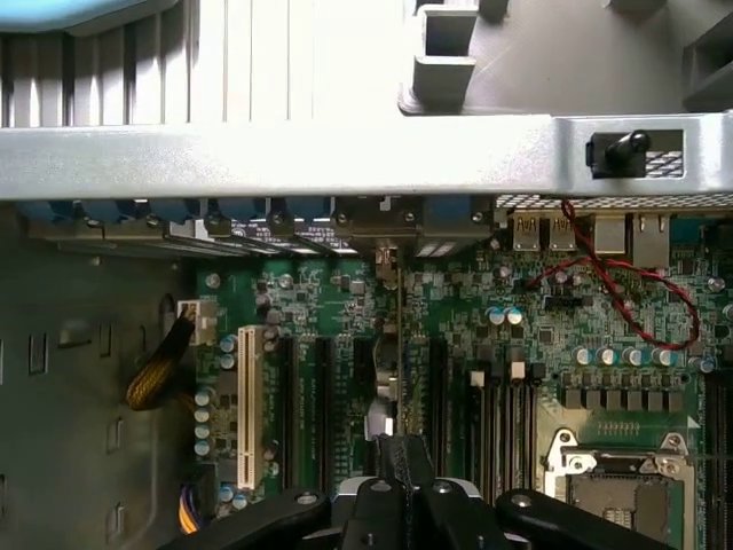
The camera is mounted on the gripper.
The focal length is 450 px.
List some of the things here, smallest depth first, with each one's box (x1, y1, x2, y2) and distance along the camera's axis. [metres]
black yellow power cable: [125, 306, 196, 410], 0.188 m
gray plastic part: [412, 5, 478, 109], 0.225 m
black memory slot: [704, 371, 733, 548], 0.233 m
black memory slot: [464, 372, 481, 487], 0.234 m
green motherboard: [197, 220, 733, 550], 0.236 m
black memory slot: [480, 385, 502, 504], 0.238 m
black memory slot: [501, 385, 521, 493], 0.239 m
black memory slot: [520, 384, 537, 489], 0.239 m
white expansion slot: [237, 325, 263, 489], 0.240 m
black memory slot: [428, 338, 449, 477], 0.241 m
black memory slot: [314, 337, 334, 494], 0.242 m
gray plastic part: [683, 14, 733, 111], 0.243 m
black memory slot: [277, 337, 300, 489], 0.244 m
gray plastic part: [397, 0, 732, 116], 0.255 m

